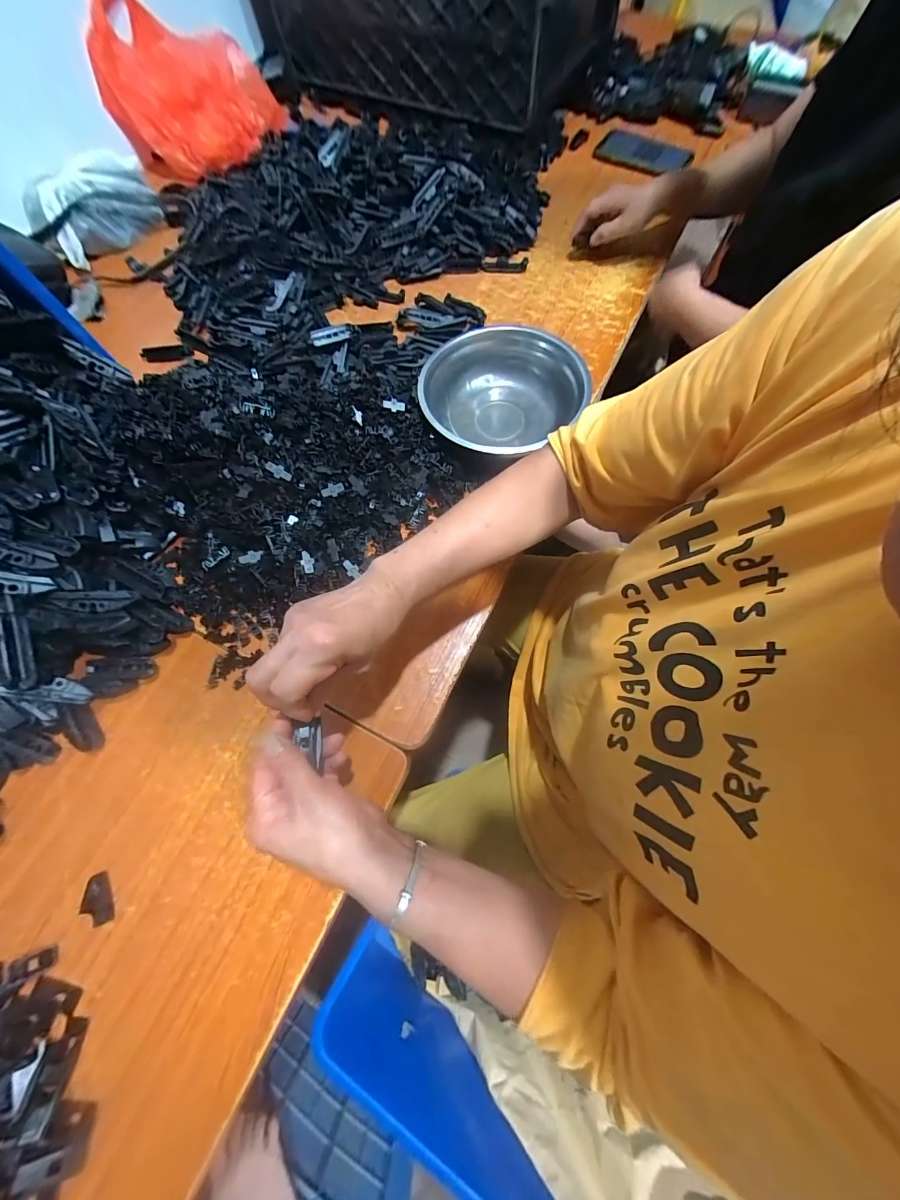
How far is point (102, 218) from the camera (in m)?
0.608
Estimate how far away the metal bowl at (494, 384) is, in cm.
48.9
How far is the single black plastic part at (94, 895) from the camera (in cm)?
34.4
